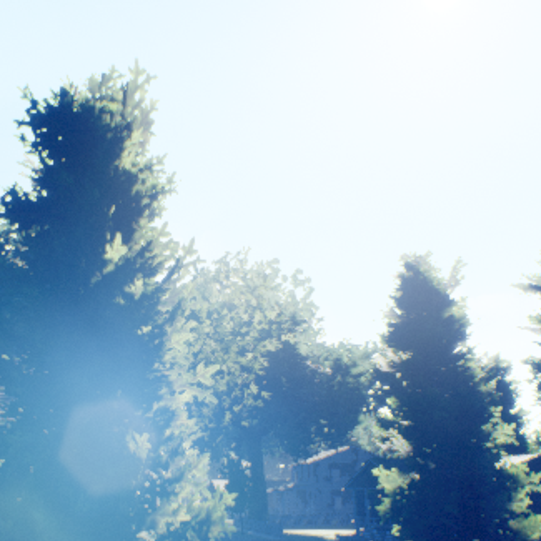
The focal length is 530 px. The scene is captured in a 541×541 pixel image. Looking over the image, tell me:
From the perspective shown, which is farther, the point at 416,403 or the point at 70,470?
the point at 416,403

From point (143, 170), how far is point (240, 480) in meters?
44.0

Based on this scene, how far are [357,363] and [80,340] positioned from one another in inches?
1770

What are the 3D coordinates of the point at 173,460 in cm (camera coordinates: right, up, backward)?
(-229, -450, -1188)

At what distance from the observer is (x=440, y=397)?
26442 mm

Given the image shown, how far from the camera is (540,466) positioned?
42.2m

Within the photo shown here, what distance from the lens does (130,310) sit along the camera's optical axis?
1165cm

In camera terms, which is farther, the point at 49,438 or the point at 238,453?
the point at 238,453

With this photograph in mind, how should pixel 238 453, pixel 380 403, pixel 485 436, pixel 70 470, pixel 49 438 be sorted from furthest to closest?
pixel 238 453 → pixel 380 403 → pixel 485 436 → pixel 70 470 → pixel 49 438

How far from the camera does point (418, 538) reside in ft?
77.6

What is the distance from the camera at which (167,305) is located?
14.9 meters

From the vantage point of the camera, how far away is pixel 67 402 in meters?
11.9

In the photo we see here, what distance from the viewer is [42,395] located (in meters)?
11.8

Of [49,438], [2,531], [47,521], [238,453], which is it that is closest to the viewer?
[2,531]

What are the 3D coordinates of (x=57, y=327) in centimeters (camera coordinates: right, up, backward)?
(-473, -126, -1114)

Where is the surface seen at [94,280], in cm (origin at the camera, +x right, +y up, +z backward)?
(-401, -25, -1162)

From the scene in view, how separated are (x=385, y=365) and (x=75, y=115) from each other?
20238 millimetres

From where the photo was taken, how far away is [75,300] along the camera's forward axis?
11300mm

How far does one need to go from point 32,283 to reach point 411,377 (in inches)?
785

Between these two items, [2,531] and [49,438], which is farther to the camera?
[49,438]

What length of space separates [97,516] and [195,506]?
2896mm

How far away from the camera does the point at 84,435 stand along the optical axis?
38.1ft

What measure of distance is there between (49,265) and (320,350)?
47.8 m
